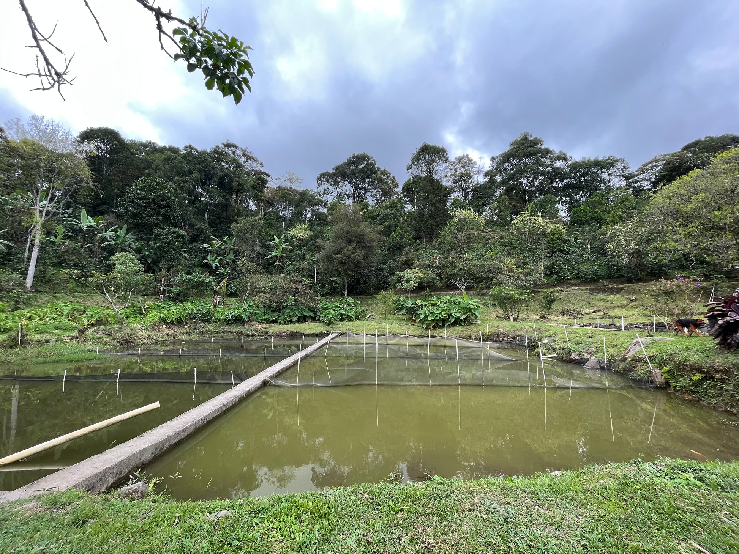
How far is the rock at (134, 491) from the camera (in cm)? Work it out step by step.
Edges: (116, 495), (148, 484)
Physical span: about 26.5 cm
Apparent span = sqrt((148 - 116)^2 + (495 - 484)^2) = 34 px
Focal length: about 280 px
Depth = focal length * physical span / apparent span = 280 * 26.5 / 34 = 218.2 cm
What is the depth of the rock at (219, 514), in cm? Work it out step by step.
Edges: (205, 519), (230, 511)
Physical span: about 17.0 cm
Apparent span = sqrt((230 - 205)^2 + (519 - 511)^2) = 26 px
Depth = focal length * physical span / apparent span = 280 * 17.0 / 26 = 183.1 cm
